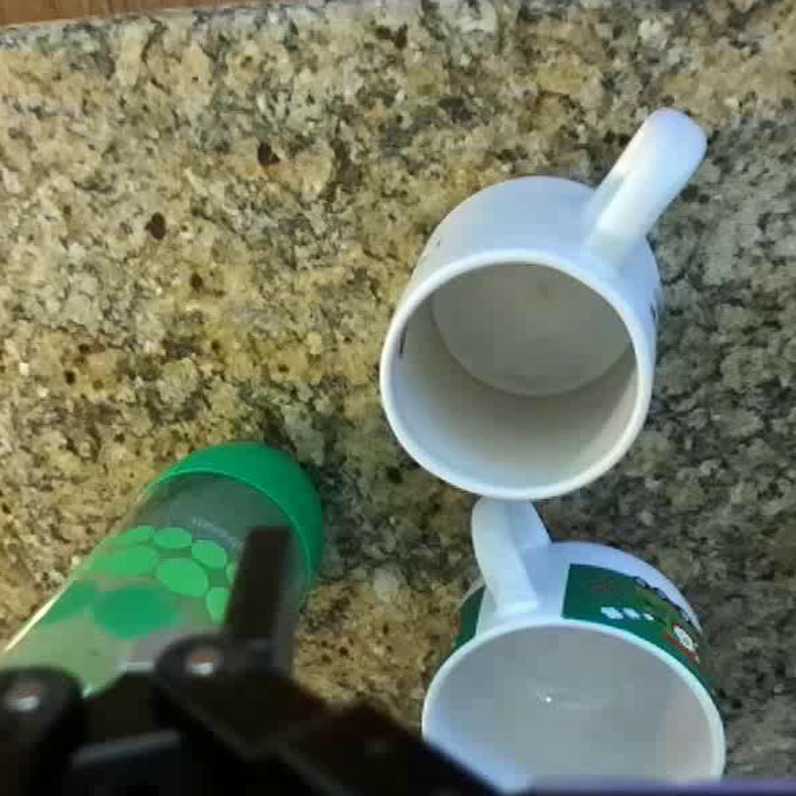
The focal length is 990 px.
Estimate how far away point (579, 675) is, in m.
0.462
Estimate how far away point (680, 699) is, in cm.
38.6
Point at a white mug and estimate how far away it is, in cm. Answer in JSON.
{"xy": [571, 704], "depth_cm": 46.7}
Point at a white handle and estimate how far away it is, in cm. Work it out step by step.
Pixel: (655, 165)
Edge pixels: (595, 251), (689, 118)
Span in the image = sqrt((689 - 595)^2 + (251 - 118)^2) = 163 px
Real span ≈ 5.1 cm
Depth = focal length * real span / span in the image = 990 * 5.1 / 163 = 31.0 cm
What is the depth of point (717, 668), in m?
0.465
